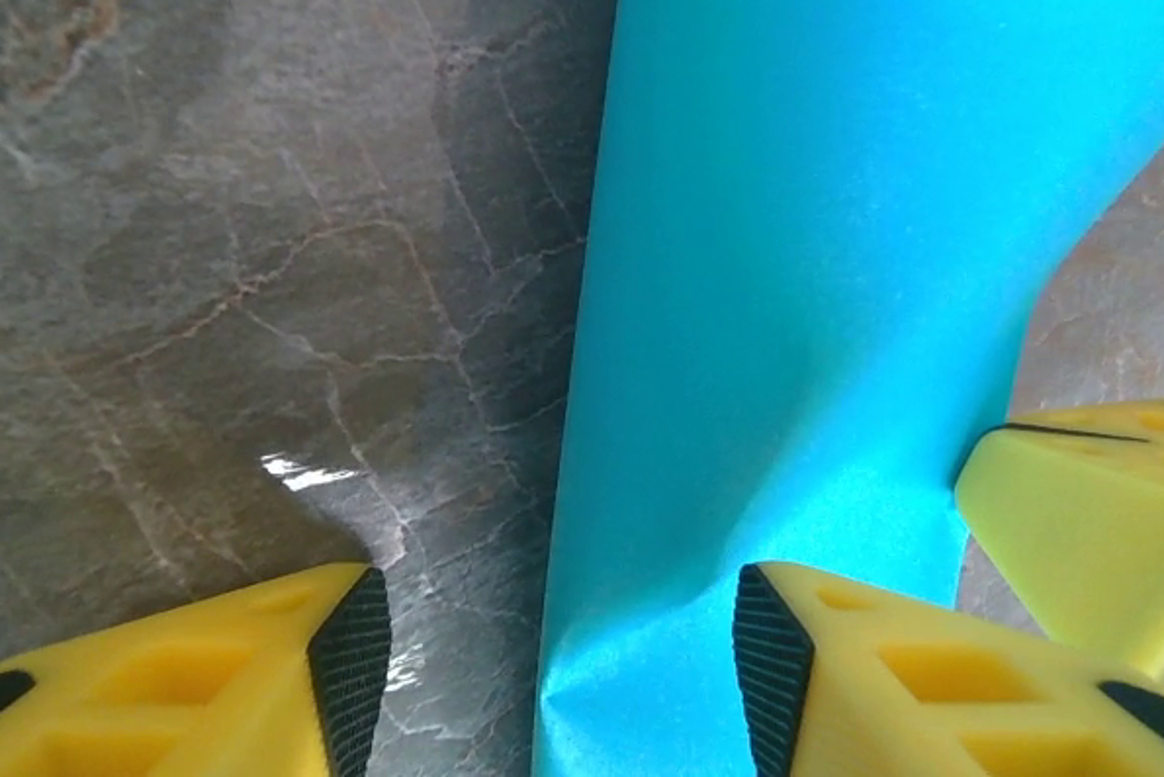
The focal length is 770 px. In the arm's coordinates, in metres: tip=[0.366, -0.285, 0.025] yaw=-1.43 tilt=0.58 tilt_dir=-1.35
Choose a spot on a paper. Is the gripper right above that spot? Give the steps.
Paper: at (853, 229)
Going straight down, the gripper lands at: (551, 584)
Error right in the picture ≈ 0.036 m
Error up in the picture ≈ 0.041 m
Picture right, in the arm's axes = (cos(yaw), sin(yaw)) = (cos(-1.43), sin(-1.43)) = (0.140, -0.990)
Picture up, in the arm's axes = (-sin(yaw), cos(yaw)) = (0.990, 0.140)
Move = error right × picture right + error up × picture up = 0.036 × (0.140, -0.990) + 0.041 × (0.990, 0.140) = (0.046, -0.030) m
New position = tip + move = (0.366, -0.285) + (0.046, -0.030) = (0.412, -0.315) m
Length of the move = √(0.046² + (-0.030)²) = 0.055 m
Lined up (within 0.02 m)? 0.055 ≥ 0.02, so no
